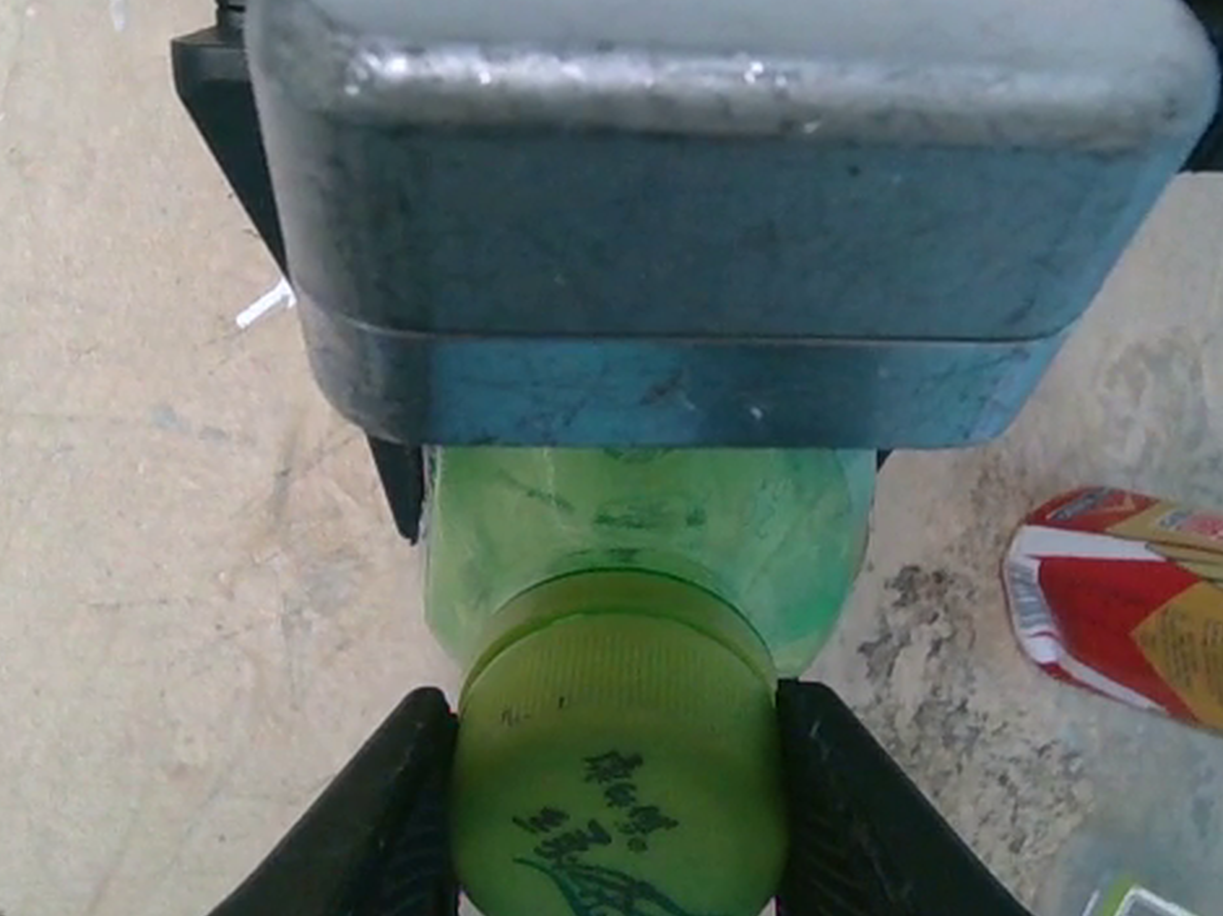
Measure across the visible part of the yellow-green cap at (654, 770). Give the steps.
Real size ~ 2.8 cm
Endpoints: (454, 770), (779, 770)
Size in the image = 779 - 454 = 325 px
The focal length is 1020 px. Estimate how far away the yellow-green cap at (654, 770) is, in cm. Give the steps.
Distance = focal length * real size / size in the image = 1020 * 2.8 / 325 = 8.8 cm
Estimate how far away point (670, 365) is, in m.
0.05
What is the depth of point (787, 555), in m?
0.11
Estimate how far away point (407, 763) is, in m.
0.08
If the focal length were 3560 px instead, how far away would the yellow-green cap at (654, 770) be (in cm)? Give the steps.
Distance = focal length * real size / size in the image = 3560 * 2.8 / 325 = 30.7 cm
